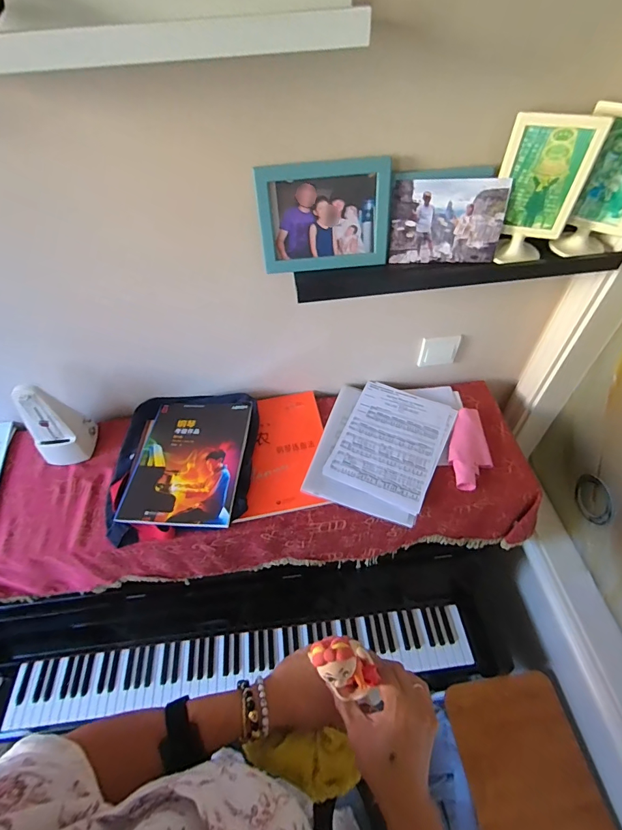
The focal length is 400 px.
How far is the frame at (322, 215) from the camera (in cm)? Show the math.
Edges: (257, 213), (390, 213)
Actual size ≈ 22.0 cm
Size in the image = 390 − 257 = 133 px
Depth = focal length × actual size ÷ size in the image = 400 × 22.0 ÷ 133 = 66.2 cm
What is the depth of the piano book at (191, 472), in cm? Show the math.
Edges: (114, 519), (252, 405)
Actual size ≈ 38.9 cm
Size in the image = √((252 − 114)² + (519 − 405)²) = 179 px
Depth = focal length × actual size ÷ size in the image = 400 × 38.9 ÷ 179 = 86.9 cm
